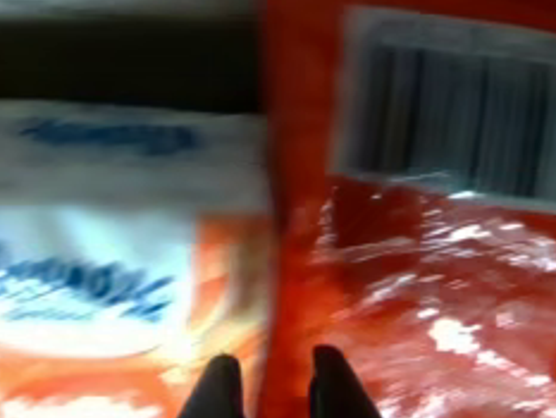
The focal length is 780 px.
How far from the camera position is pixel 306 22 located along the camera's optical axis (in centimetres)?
9.0

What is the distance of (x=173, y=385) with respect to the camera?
11.1 cm

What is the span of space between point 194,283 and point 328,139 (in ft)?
0.081

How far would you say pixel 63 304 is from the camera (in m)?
0.099

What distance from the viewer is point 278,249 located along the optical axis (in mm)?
101

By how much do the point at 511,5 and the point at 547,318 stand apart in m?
0.040

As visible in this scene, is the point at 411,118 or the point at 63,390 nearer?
the point at 411,118

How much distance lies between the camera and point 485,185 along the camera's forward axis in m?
0.092

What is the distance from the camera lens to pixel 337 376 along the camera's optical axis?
3.38 inches

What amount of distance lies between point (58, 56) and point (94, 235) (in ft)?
0.102

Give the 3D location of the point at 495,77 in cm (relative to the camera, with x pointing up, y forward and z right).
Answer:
(1.5, 9.0, 2.5)

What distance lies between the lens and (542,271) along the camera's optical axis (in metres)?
0.098

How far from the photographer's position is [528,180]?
0.092 meters

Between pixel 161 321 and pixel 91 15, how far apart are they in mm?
43

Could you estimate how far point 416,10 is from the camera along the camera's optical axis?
90 mm

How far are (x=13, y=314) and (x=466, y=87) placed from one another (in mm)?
63

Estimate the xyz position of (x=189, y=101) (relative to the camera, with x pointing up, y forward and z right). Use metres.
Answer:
(0.016, 0.117, -0.013)

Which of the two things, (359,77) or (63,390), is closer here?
(359,77)

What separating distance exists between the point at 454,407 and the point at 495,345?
13 mm

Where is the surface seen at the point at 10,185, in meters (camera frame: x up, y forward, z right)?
(0.003, 0.094, -0.033)
